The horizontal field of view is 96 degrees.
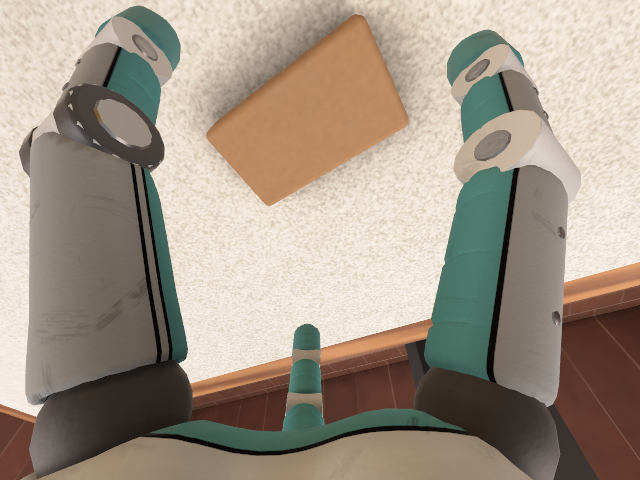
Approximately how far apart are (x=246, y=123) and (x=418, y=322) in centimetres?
36.9

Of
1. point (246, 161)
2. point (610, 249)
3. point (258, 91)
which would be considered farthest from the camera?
point (610, 249)

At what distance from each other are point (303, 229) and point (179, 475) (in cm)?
29.3

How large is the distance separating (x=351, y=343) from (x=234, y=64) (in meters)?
0.413

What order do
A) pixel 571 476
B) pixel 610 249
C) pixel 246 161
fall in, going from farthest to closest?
pixel 571 476, pixel 610 249, pixel 246 161

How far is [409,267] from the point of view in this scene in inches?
14.16

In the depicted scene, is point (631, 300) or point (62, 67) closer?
point (62, 67)

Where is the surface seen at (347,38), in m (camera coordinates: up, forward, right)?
(0.128, 0.184, 0.018)

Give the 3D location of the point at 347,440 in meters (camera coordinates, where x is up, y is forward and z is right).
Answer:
(-0.024, 0.034, 0.003)

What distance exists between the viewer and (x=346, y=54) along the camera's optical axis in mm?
189

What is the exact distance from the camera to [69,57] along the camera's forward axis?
0.220m

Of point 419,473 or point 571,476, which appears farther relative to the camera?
point 571,476

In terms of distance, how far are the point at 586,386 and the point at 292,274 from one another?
1.841 meters

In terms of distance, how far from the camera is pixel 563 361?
153.3cm

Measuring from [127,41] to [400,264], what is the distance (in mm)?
331

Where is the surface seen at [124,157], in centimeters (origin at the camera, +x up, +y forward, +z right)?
(1.5, 5.3, -3.6)

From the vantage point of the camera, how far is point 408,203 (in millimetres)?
301

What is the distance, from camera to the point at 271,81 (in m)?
0.204

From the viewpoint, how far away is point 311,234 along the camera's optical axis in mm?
327

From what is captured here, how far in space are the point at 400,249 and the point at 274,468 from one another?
32.1cm

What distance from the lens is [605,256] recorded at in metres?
0.348

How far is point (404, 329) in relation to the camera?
450mm

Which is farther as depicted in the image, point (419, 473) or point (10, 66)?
point (10, 66)
